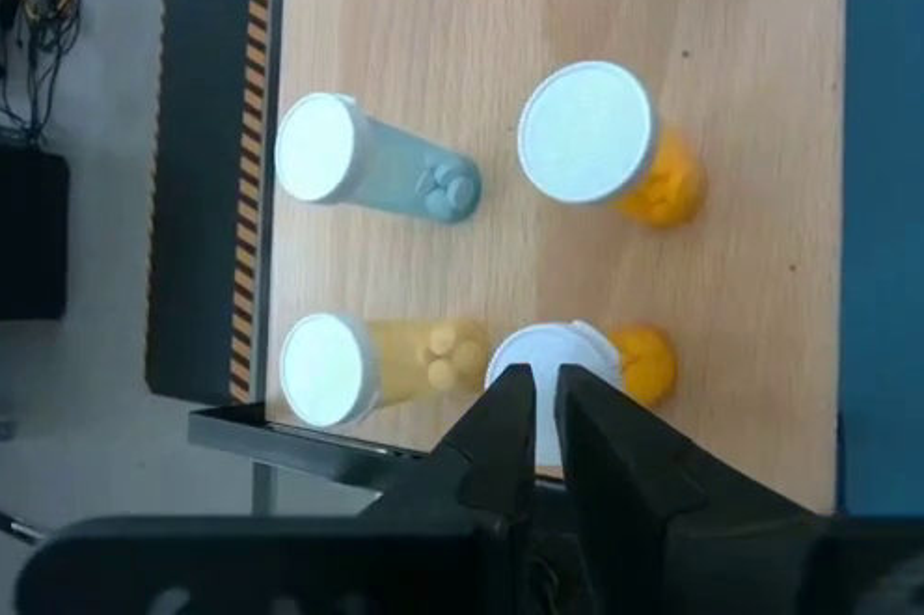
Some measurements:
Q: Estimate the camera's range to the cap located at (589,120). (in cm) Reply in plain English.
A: As far as I can tell, the cap located at (589,120) is 11.2cm from the camera.
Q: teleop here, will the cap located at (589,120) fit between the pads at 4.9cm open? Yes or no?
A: Yes.
